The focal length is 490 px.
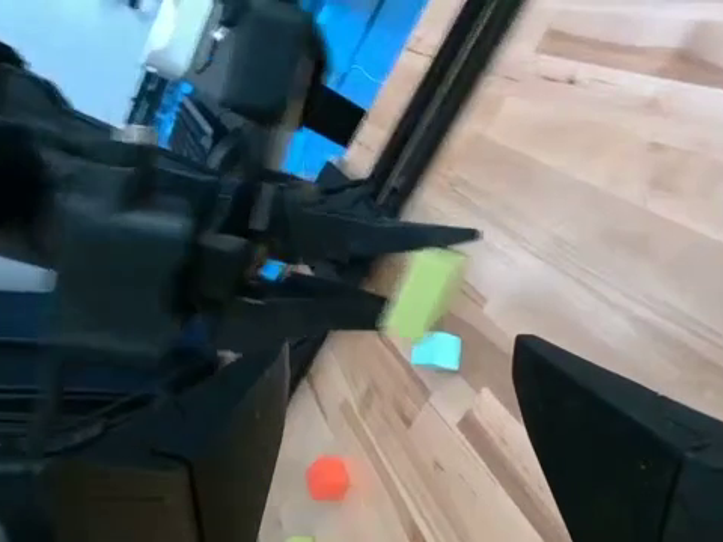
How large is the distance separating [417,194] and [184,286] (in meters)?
0.41

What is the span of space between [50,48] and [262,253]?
9.688ft

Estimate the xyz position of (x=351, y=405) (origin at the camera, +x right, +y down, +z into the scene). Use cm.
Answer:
(-1.1, 14.9, 53.9)

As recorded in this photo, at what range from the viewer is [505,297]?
16.59 inches

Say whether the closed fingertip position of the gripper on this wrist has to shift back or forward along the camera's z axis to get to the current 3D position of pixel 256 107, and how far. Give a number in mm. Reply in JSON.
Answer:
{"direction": "forward", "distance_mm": 74}

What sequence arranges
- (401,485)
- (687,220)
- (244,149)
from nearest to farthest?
(244,149), (687,220), (401,485)

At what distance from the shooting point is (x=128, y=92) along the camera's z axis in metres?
2.66

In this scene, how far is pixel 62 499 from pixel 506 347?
399 mm

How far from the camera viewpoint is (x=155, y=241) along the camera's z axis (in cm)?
16.3

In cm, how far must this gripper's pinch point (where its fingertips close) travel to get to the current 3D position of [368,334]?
44.7

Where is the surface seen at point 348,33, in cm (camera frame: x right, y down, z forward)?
(-7.4, -138.1, 283.4)

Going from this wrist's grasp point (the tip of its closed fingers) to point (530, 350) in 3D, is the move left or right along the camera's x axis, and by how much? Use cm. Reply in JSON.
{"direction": "right", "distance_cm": 2.3}

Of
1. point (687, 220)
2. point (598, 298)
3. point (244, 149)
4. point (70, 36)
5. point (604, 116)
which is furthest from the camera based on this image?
point (70, 36)

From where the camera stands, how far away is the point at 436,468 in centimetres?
42.5

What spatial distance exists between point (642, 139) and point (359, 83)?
7.900ft

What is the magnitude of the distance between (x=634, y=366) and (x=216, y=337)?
0.28 meters

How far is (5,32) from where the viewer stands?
2.36 m

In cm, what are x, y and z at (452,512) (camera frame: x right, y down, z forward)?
(7.5, 19.8, 39.8)

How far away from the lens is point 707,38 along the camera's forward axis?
34.5 centimetres

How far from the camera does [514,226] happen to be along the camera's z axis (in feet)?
1.42

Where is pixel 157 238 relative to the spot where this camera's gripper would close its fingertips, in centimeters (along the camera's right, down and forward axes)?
(-7.9, -2.9, 5.4)

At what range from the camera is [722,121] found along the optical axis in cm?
32.6

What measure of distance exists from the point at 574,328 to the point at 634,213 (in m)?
0.10

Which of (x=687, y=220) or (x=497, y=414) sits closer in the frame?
(x=687, y=220)

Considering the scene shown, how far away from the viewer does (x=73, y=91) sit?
2.56m

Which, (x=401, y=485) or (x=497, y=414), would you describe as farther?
(x=401, y=485)
